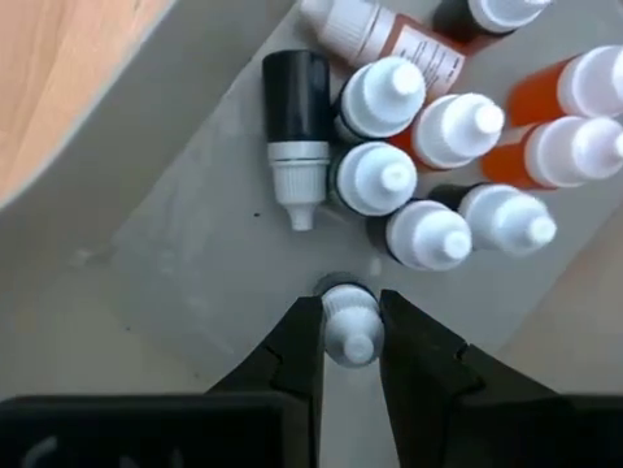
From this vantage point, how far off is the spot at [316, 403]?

Around 62 mm

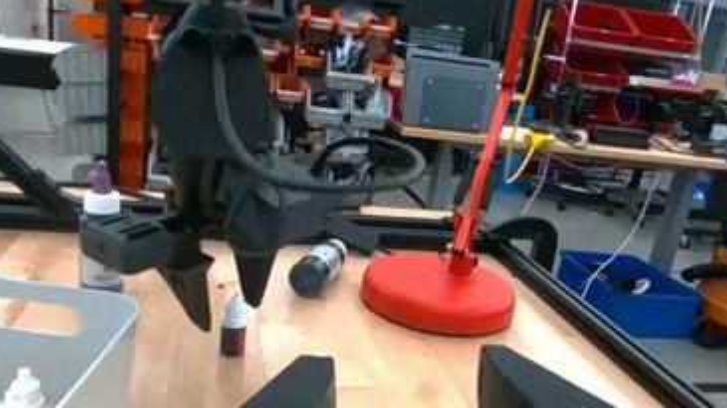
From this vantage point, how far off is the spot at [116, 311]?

Around 351 mm

